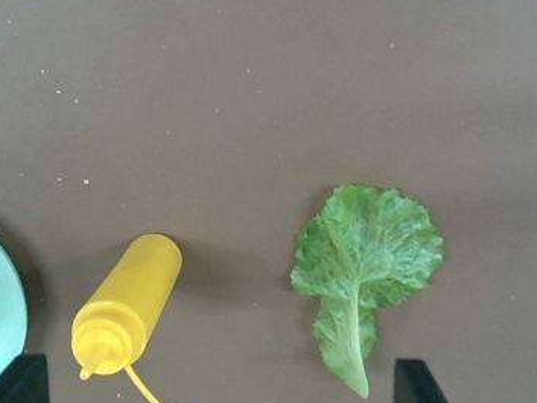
From the camera's view, which side of the green lettuce leaf should you push, left or right, to slide it away from the yellow squeeze bottle located at <114, 323>?
Answer: left
To back off from the yellow squeeze bottle located at <114, 323>, should the gripper head right or left in the camera's view?
Answer: right
For the longest reach from an image edge to the green lettuce leaf, should the arm enter from the right or left edge?
Answer: left
